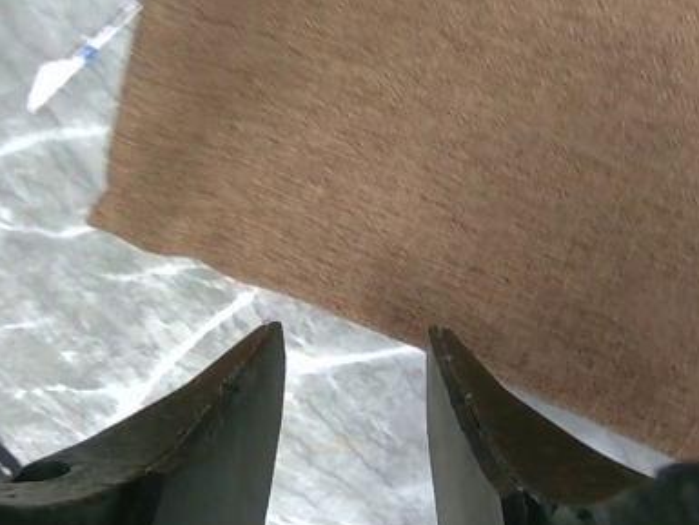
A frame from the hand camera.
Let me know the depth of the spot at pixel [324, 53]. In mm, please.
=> 170 mm or so.
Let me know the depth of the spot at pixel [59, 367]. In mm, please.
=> 238 mm or so.
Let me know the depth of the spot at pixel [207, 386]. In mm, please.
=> 109 mm or so.
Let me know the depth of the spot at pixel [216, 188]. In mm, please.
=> 190 mm or so.
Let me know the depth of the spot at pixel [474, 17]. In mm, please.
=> 160 mm or so.
